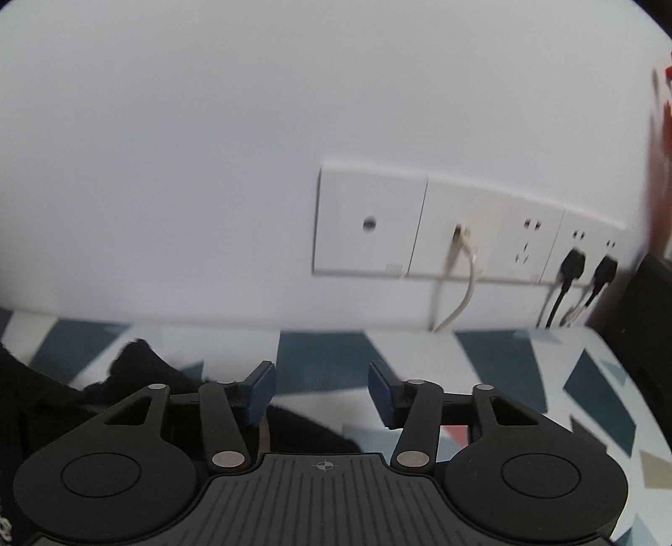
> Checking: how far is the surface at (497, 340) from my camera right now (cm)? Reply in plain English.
The estimated depth of the surface at (497, 340) from the camera is 30 centimetres.
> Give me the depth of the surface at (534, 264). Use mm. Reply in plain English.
The camera is separated from the surface at (534, 264) by 288 millimetres.
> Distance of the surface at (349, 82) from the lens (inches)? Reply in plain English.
The surface at (349, 82) appears at a camera distance of 7 inches.
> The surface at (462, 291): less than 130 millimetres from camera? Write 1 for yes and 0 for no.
0
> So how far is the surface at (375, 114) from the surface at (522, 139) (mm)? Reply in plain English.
The segment joining the surface at (375, 114) and the surface at (522, 139) has a length of 140 millimetres.
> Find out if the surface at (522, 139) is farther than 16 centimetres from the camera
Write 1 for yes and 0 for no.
1
